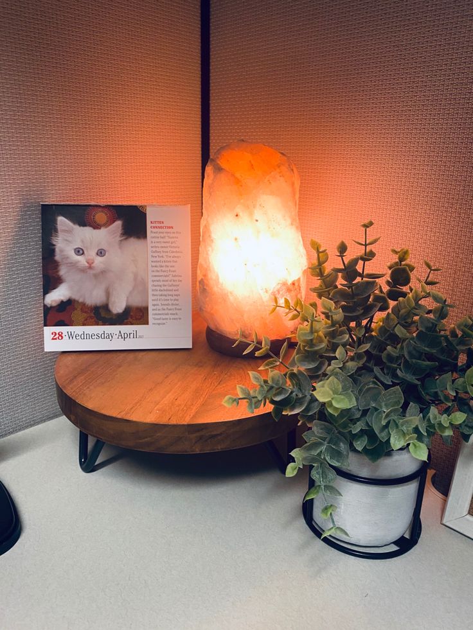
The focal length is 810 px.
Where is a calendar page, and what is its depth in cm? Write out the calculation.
Position in the image: (116, 277)
Endpoints: (42, 248), (190, 305)
Apparent size = √((190 - 42)² + (305 - 248)²) = 159 px
True size ≈ 14.7 cm
Depth = focal length × true size / apparent size = 810 × 14.7 / 159 = 74.9 cm
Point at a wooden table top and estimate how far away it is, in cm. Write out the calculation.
Position in the image: (163, 398)
Endpoints: (57, 385), (294, 419)
Apparent size = √((294 - 57)² + (419 - 385)²) = 239 px
True size ≈ 19.9 cm
Depth = focal length × true size / apparent size = 810 × 19.9 / 239 = 67.4 cm
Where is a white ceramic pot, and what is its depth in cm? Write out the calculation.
Position in the image: (373, 501)
Endpoints: (339, 536), (418, 459)
Apparent size = √((418 - 339)² + (536 - 459)²) = 110 px
True size ≈ 8.5 cm
Depth = focal length × true size / apparent size = 810 × 8.5 / 110 = 62.6 cm
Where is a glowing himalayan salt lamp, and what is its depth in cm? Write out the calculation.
Position in the image: (249, 245)
Endpoints: (240, 352), (253, 144)
Apparent size = √((253 - 240)² + (352 - 144)²) = 208 px
True size ≈ 18.2 cm
Depth = focal length × true size / apparent size = 810 × 18.2 / 208 = 70.9 cm
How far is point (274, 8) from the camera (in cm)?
78.8
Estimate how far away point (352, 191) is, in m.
0.765
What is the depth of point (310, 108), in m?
0.781
